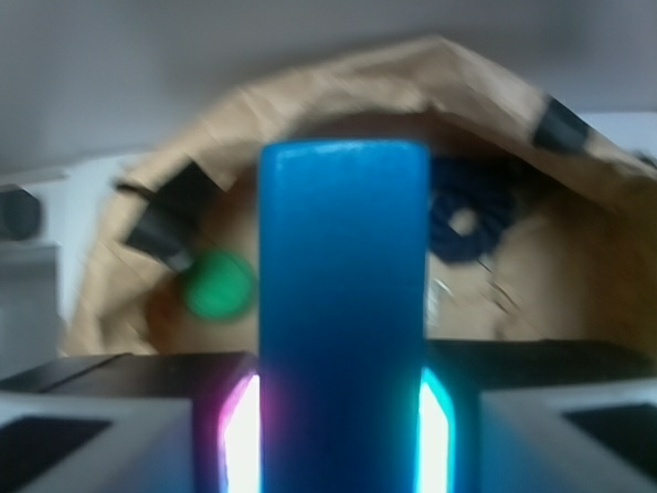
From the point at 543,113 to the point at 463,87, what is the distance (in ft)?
0.101

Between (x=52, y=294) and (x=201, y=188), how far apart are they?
0.622ft

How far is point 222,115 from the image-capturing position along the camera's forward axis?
13.4 centimetres

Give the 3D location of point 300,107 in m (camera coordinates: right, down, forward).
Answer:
(-0.010, -0.052, 0.136)

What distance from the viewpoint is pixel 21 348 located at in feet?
0.801

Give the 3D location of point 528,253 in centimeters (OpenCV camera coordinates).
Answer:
(12.3, 0.4, 22.4)

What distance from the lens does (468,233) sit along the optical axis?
0.210m

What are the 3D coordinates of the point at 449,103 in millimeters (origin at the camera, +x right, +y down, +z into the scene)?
(48, -57, 143)

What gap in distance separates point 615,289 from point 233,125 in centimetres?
23.3

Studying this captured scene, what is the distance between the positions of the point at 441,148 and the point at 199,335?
0.596ft

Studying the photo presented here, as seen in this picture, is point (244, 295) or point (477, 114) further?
point (244, 295)

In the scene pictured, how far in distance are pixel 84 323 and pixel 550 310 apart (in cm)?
24.4

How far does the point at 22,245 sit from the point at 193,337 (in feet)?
0.487

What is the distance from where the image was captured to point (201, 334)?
0.222m

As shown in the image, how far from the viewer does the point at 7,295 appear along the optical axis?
0.800ft

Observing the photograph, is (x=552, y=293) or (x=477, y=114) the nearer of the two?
(x=477, y=114)

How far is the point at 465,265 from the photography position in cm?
22.6

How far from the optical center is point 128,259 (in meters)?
0.121

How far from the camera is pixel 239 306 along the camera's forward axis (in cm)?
19.8

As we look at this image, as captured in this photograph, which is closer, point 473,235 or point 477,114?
point 477,114

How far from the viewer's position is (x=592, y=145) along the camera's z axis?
128mm
